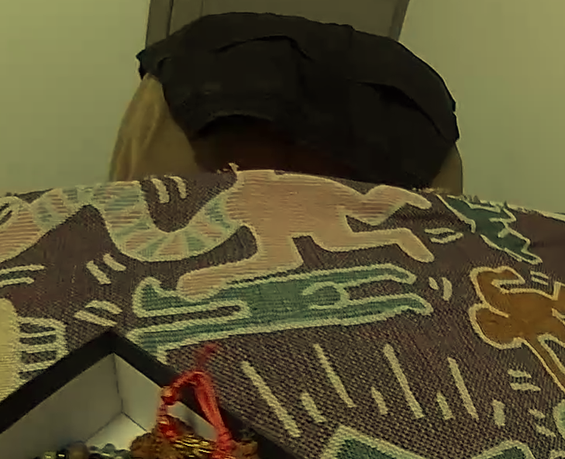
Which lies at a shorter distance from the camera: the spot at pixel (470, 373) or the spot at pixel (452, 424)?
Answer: the spot at pixel (452, 424)
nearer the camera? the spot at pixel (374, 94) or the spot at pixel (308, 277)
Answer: the spot at pixel (308, 277)
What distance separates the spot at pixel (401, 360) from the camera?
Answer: 29.7 cm
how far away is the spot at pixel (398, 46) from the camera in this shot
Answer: 76.0 cm
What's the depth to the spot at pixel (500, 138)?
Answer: 124.0 cm
